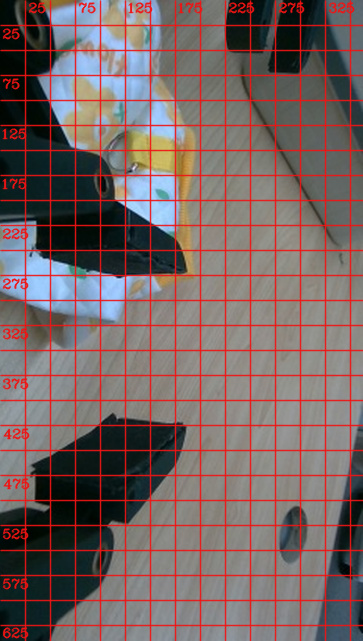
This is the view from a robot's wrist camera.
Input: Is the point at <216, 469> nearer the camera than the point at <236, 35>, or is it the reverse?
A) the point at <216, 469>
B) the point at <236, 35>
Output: B
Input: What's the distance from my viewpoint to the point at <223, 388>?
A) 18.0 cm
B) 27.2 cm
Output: B
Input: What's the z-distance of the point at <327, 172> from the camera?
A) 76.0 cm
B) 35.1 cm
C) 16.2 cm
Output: B
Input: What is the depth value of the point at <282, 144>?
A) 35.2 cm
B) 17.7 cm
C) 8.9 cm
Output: A
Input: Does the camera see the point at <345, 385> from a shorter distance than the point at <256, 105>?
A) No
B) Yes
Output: A
